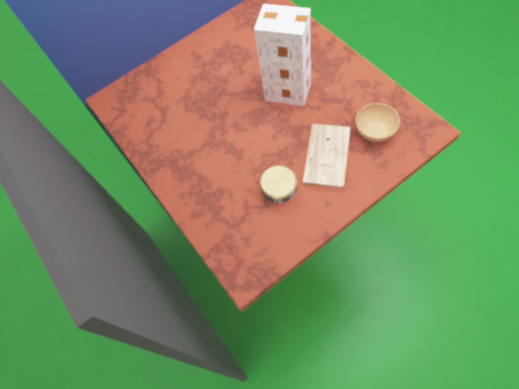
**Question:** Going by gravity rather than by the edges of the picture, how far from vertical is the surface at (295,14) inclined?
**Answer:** 90°

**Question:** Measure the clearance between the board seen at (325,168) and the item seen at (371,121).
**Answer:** 2 cm

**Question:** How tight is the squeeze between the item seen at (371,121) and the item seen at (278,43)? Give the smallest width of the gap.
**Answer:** 14 cm

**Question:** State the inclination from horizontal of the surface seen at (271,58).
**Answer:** 90°

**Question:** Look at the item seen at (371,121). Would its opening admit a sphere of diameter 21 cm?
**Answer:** no

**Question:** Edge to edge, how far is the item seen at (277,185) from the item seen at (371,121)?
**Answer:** 19 cm

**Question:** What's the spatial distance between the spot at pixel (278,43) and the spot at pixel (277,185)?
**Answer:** 31 cm

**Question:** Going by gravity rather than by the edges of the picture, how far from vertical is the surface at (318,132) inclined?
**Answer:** 90°

